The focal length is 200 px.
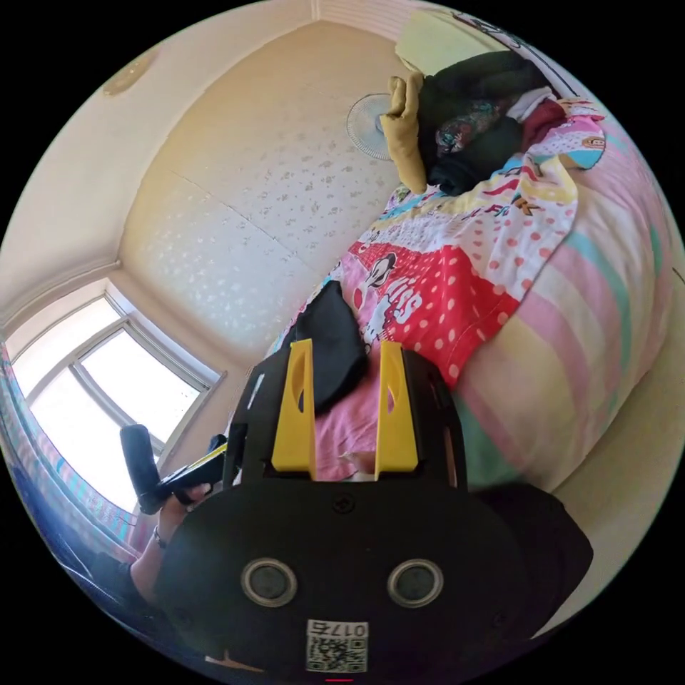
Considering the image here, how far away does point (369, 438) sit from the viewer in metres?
0.17

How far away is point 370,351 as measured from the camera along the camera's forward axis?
0.25 m

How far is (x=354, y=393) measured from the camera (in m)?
0.23
